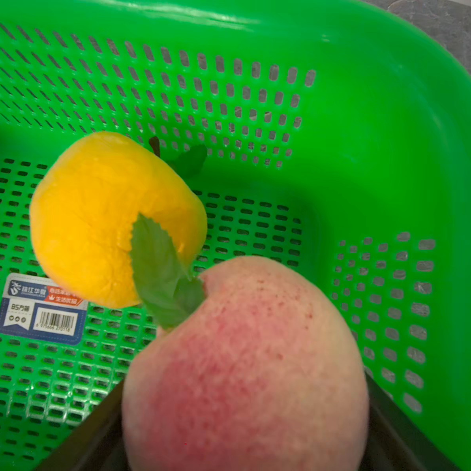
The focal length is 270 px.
fingertip plane to the basket @ (391, 143) = 1.7 in
Own-frame vertical end effector shift toward the basket @ (391, 143) = up
the basket @ (391, 143) lateral side vs the fingertips = right
